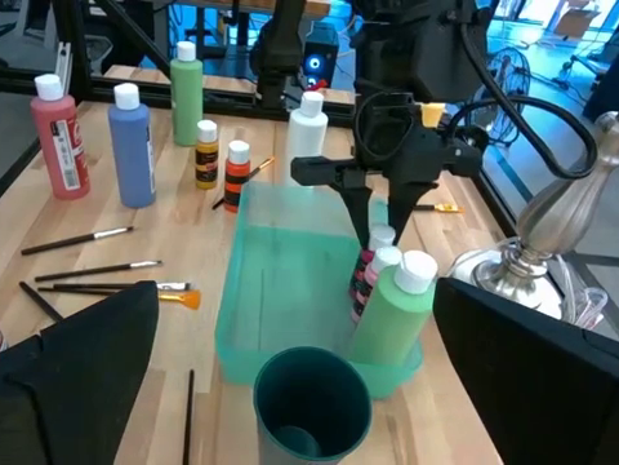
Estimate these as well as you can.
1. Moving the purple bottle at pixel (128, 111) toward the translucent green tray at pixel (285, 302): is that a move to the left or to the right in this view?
right
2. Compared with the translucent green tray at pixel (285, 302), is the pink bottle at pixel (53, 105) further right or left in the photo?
left
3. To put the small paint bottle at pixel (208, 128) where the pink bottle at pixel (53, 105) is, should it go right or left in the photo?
left
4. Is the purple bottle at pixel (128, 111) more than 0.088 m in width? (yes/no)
no
